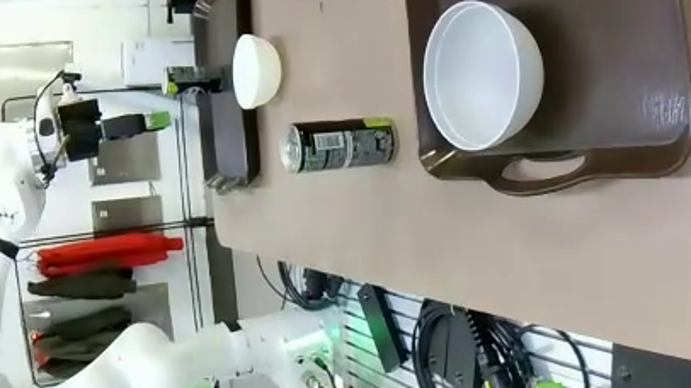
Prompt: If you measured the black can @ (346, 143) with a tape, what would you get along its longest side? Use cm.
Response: 12.0 cm

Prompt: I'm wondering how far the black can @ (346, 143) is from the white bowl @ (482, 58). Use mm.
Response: 183 mm

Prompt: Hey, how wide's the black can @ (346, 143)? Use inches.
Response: 1.9 in

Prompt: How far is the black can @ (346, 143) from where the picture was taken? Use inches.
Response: 24.2 in

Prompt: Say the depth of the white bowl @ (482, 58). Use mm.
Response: 483 mm

